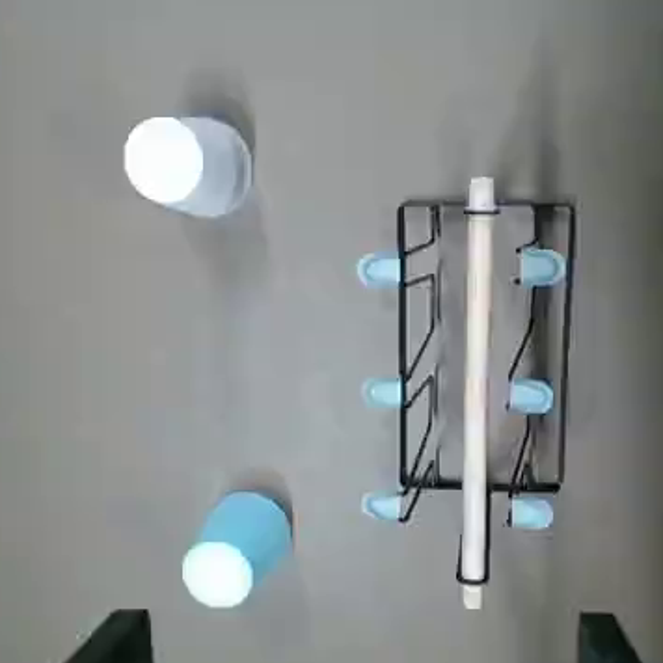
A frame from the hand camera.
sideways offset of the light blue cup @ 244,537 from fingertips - 0.125 m to the left.
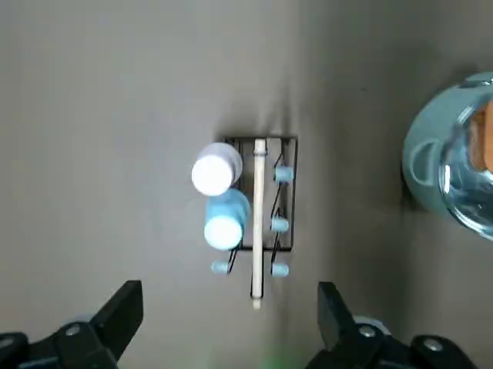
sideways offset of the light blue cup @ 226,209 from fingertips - 0.028 m to the left.
